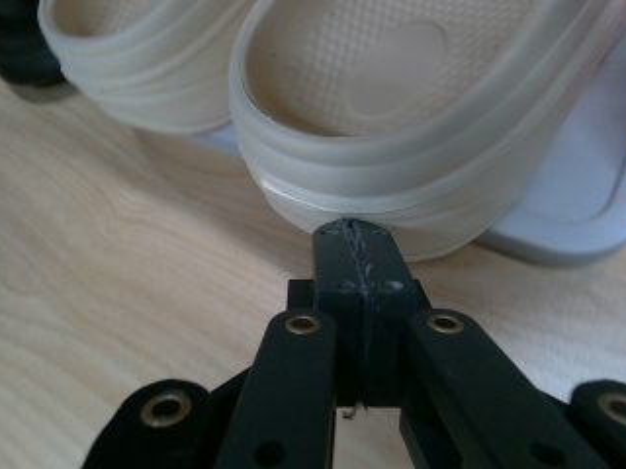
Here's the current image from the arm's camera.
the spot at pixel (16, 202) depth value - 208 millimetres.
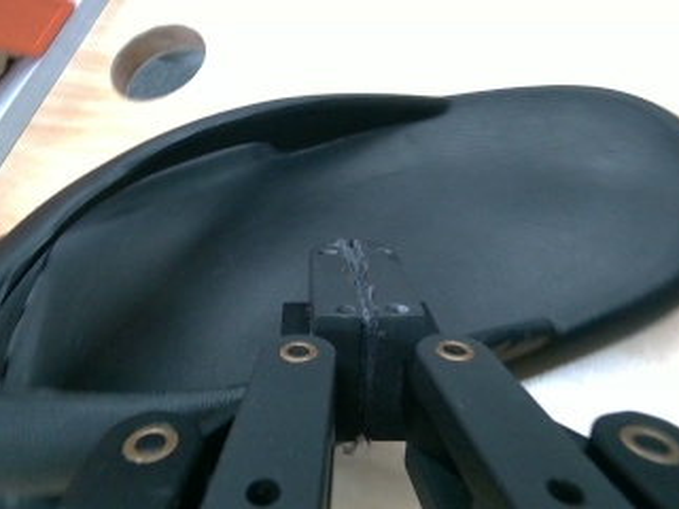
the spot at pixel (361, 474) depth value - 134 millimetres.
